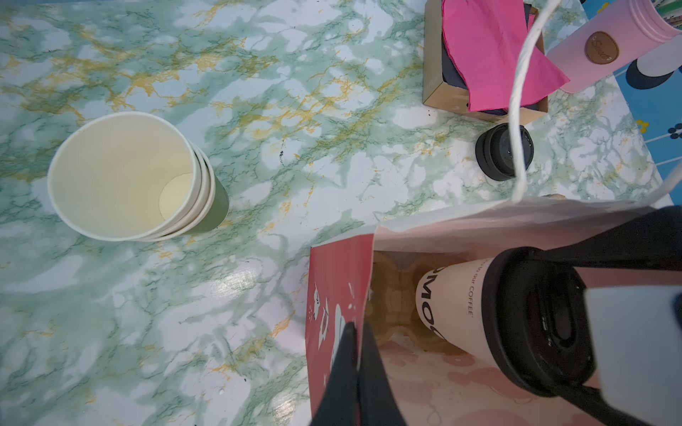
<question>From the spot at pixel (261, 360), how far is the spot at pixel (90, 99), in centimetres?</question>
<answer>Somewhere around 37.0 cm.</answer>
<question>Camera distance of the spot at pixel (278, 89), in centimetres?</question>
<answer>It's roughly 35.7 cm from the lens.</answer>
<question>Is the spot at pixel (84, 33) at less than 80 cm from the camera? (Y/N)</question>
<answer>Y</answer>
